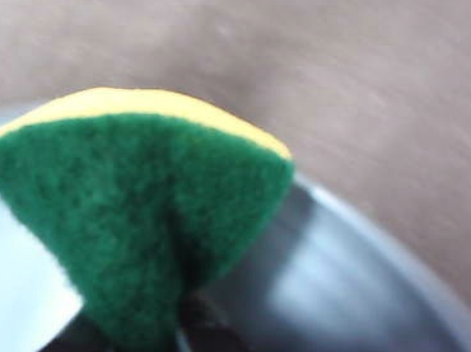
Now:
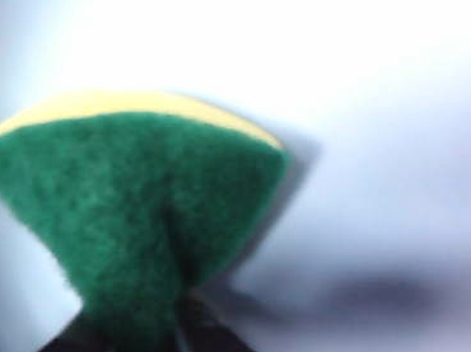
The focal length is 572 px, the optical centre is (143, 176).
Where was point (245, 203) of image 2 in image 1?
moved
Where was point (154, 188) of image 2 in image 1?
moved
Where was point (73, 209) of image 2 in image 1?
moved
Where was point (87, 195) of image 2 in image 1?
moved
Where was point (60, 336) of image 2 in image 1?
on the gripper
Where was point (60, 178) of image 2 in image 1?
moved
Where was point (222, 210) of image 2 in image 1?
moved
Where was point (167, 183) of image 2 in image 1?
moved
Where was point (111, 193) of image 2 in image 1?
moved
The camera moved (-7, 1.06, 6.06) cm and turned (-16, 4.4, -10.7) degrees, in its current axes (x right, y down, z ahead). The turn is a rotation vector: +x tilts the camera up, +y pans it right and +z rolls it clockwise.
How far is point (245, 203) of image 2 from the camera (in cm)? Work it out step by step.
Match in image 1: it moved, so can't triangulate
Depth by eye: about 12.0 cm
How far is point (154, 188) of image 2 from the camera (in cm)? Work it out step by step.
Match in image 1: it moved, so can't triangulate
Depth by eye: about 10.6 cm
